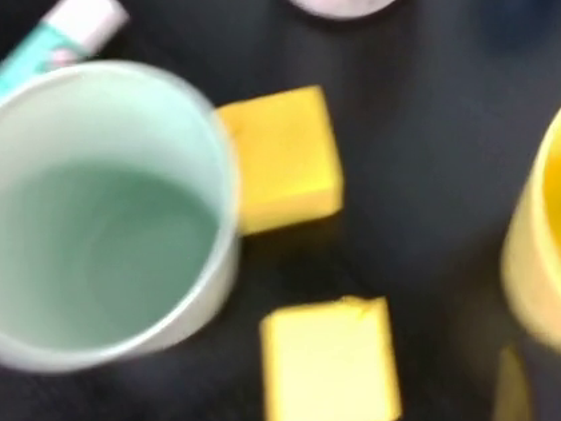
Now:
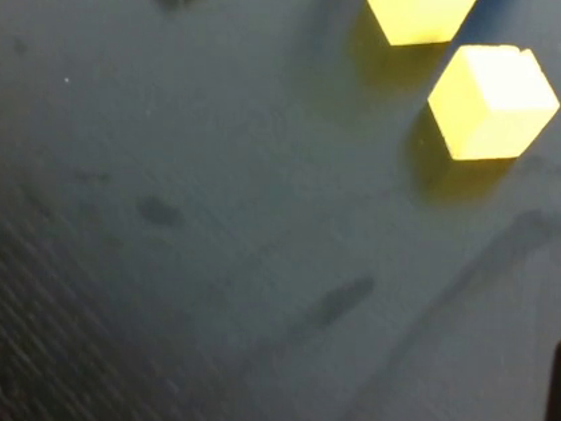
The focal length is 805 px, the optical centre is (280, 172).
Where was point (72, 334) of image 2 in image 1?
out of view
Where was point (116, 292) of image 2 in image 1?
out of view
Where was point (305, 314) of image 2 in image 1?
out of view
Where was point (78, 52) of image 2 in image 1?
out of view
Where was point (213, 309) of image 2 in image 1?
out of view
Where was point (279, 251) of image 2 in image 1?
out of view
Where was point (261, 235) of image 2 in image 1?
out of view
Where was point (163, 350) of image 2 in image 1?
out of view
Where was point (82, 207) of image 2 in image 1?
out of view
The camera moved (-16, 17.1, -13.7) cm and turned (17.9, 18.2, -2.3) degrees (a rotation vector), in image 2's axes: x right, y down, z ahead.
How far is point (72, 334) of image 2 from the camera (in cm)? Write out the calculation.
Match in image 1: out of view, so can't triangulate
Depth by eye ≈ 25.7 cm
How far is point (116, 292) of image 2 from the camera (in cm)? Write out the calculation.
Match in image 1: out of view, so can't triangulate
Depth by eye ≈ 27.0 cm
